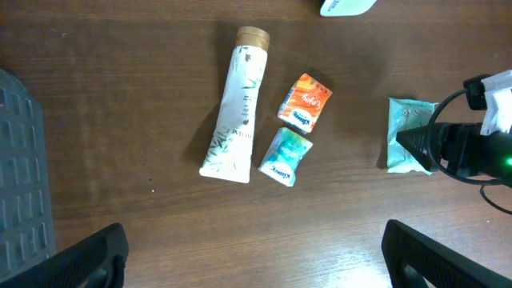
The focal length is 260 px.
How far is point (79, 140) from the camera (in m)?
0.341
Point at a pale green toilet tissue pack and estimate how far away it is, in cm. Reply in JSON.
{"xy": [411, 112], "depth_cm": 43.9}
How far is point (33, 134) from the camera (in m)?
0.301
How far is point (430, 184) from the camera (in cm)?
45.6
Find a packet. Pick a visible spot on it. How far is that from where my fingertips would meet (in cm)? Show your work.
Where the fingertips would meet: pixel (254, 236), depth ≈ 9.5 cm
Packet: pixel (289, 148), depth ≈ 36.5 cm
Forward = object depth - fingertip depth = 36.5 - 9.5 = 27.0 cm
Right of the fingertips ≈ 4.6 cm
Down from the fingertips ≈ -2.9 cm
Distance = sqrt(forward^2 + right^2 + down^2) = sqrt(27.0^2 + 4.6^2 + (-2.9)^2) = 27.5 cm
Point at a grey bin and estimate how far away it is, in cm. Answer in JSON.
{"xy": [27, 237], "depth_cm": 26.3}
